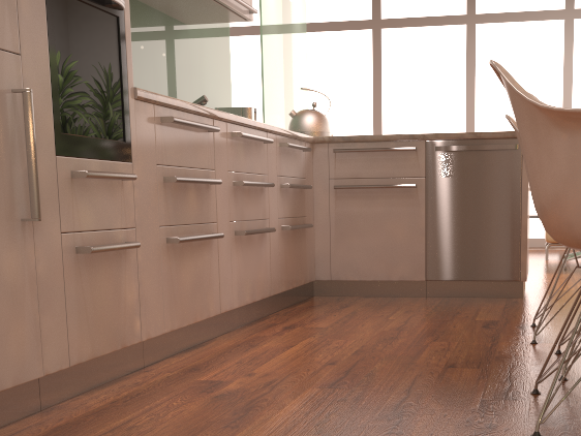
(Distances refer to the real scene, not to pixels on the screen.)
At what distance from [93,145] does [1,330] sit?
70 centimetres

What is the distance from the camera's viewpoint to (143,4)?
483 centimetres

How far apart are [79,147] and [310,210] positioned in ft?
8.61

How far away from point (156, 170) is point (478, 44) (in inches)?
294

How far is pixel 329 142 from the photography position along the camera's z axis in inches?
205

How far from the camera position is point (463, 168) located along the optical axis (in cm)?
501

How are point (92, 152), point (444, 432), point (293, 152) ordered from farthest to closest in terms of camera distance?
1. point (293, 152)
2. point (92, 152)
3. point (444, 432)

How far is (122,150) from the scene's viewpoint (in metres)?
2.91

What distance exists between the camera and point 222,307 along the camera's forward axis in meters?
3.74

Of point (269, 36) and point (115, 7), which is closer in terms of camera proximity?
point (115, 7)

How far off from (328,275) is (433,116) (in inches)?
208

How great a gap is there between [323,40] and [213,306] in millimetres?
7226

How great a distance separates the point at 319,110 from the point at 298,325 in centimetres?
671

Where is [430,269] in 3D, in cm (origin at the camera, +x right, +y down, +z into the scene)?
(78, 28, 507)

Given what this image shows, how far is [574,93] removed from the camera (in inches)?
384

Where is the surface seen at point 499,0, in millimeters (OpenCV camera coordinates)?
(2220, -2273, 9943)

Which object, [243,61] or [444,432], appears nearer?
[444,432]

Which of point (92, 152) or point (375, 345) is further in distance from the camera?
point (375, 345)

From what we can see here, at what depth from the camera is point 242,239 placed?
4.01 metres

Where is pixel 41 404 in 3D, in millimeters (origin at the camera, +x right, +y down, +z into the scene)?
(-656, 492, 2412)

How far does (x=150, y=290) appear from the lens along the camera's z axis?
306cm

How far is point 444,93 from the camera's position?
10.1 metres

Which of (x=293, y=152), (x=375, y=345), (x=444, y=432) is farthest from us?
(x=293, y=152)
